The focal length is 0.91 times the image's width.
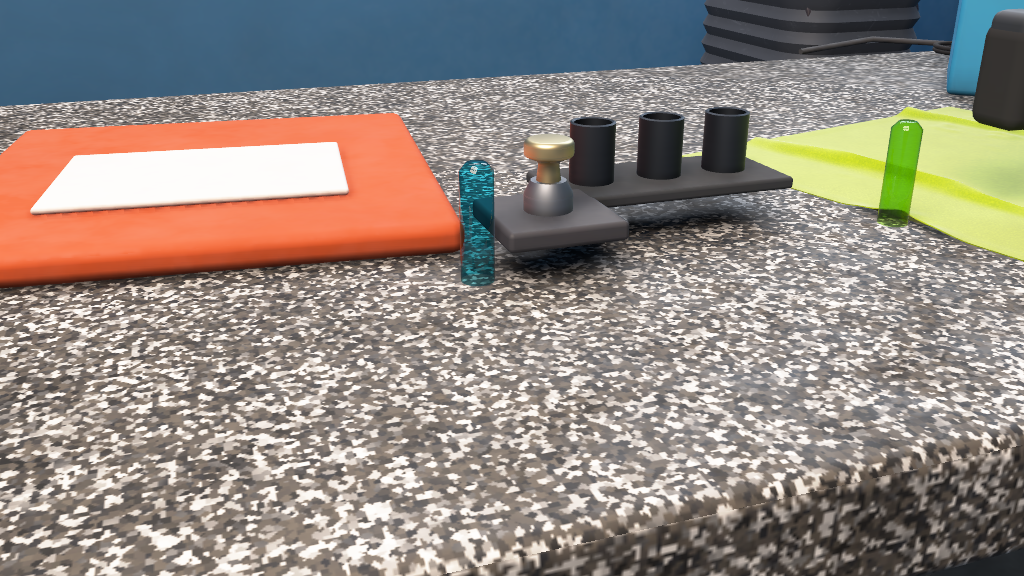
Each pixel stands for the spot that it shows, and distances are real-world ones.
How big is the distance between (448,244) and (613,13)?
194.1 cm

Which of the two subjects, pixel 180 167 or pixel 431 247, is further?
pixel 180 167

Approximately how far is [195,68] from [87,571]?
6.603 ft

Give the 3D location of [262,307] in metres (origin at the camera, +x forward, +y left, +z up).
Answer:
(0.615, 0.164, -0.013)

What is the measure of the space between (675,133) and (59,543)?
1.725ft

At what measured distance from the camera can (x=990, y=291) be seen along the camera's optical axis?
639 millimetres

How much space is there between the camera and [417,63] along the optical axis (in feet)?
7.75

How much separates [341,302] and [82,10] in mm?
1791

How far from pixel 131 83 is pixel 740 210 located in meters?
1.78

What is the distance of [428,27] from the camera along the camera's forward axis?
7.671ft

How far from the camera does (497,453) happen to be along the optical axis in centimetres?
45.1

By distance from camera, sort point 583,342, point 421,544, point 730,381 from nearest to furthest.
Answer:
point 421,544, point 730,381, point 583,342

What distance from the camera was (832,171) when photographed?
924 millimetres

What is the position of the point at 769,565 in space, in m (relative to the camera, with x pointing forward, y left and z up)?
(0.437, -0.120, -0.130)

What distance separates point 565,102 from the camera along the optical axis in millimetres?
1253

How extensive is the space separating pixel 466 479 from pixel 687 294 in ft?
0.86

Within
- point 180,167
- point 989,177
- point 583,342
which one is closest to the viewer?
point 583,342

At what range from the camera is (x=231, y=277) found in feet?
2.18

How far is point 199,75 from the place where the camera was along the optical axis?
220.4 centimetres

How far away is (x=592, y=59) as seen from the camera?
251.1cm

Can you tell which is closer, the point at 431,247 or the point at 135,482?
the point at 135,482

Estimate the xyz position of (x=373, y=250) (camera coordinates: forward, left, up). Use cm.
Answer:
(68.8, 10.2, 2.8)

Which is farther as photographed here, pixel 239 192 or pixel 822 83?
pixel 822 83
